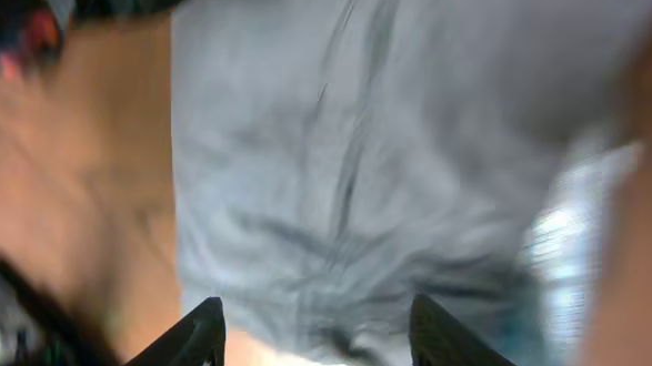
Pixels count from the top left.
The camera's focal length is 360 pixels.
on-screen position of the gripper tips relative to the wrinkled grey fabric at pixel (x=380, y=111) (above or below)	below
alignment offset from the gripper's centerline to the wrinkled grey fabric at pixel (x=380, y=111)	right by 1.7 in / up by 0.8 in
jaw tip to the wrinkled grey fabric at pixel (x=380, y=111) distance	6.9 in
